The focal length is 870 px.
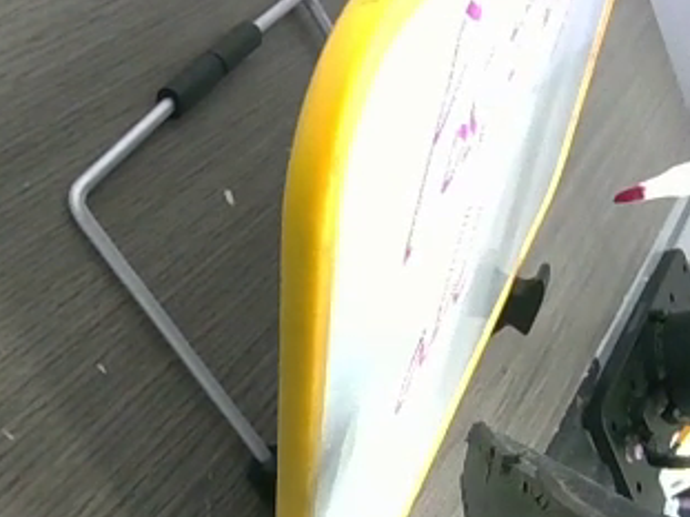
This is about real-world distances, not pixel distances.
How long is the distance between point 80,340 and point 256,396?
6.9 cm

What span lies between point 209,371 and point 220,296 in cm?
2.6

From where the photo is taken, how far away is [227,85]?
0.985 feet

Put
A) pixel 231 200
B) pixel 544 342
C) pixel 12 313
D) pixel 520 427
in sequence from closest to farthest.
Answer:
pixel 12 313 → pixel 231 200 → pixel 520 427 → pixel 544 342

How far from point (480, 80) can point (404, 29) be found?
0.061 meters

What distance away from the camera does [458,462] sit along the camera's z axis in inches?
14.37

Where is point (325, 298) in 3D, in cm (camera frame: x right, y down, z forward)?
(-0.3, 0.5, 11.5)

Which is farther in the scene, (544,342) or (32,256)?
(544,342)

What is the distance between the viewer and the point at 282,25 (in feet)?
1.093

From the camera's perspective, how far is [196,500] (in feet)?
0.818

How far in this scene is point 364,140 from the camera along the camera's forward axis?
110mm

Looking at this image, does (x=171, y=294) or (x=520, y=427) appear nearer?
(x=171, y=294)

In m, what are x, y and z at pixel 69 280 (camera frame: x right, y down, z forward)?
(-0.075, 0.006, 0.231)

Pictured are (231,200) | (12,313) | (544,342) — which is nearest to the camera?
(12,313)

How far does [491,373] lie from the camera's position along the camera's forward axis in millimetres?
402

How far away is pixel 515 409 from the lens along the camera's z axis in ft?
1.352

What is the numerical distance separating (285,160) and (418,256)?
160 millimetres

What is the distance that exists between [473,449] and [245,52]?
19.7cm

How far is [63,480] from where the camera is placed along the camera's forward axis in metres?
0.215

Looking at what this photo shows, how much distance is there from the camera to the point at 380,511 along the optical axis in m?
0.220

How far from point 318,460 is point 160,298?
130 millimetres

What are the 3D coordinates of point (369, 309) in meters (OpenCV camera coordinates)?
(0.004, 0.008, 0.139)
